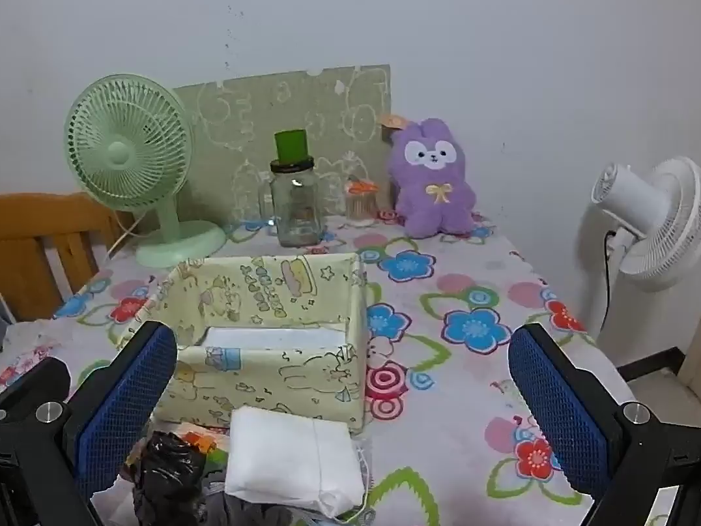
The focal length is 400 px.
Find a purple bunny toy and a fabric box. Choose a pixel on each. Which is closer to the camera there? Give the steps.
Purple bunny toy: pixel (426, 163), depth ≈ 66.1 cm
Fabric box: pixel (259, 295), depth ≈ 41.6 cm
Comparison: 41.6 < 66.1
Closer to the camera: fabric box
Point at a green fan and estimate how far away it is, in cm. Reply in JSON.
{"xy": [129, 137], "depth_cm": 51.1}
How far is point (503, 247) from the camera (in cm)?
59.2
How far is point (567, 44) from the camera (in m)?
0.688
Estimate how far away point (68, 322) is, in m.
0.466
